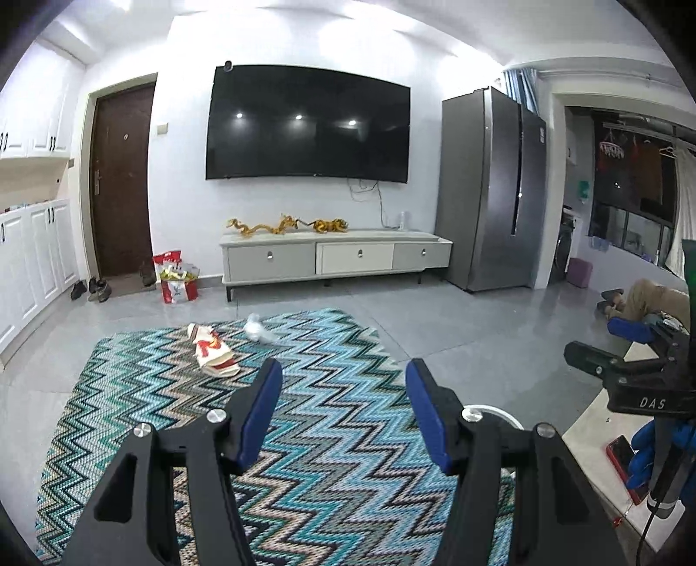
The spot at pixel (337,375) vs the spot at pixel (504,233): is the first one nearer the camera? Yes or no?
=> yes
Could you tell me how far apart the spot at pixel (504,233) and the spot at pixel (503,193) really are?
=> 34cm
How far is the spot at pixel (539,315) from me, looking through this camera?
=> 172cm
